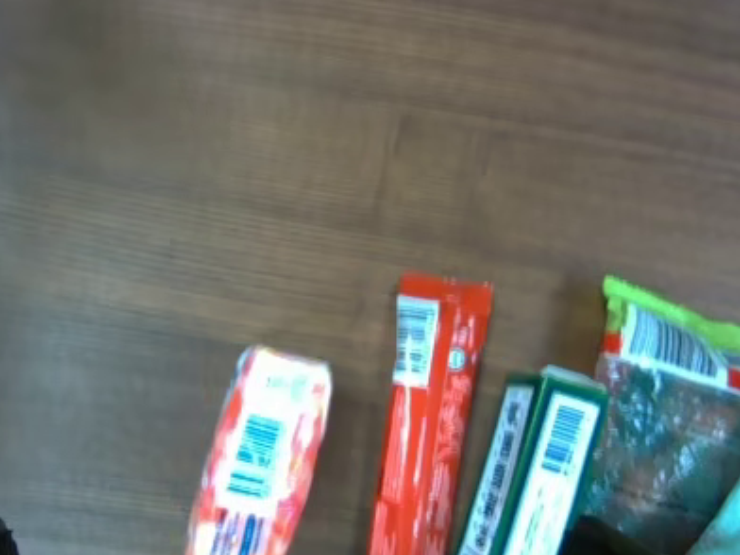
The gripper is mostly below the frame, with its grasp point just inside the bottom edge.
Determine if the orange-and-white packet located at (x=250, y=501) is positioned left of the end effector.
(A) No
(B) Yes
B
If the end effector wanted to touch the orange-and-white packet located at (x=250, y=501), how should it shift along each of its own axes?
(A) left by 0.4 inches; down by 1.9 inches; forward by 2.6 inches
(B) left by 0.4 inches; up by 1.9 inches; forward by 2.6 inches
A
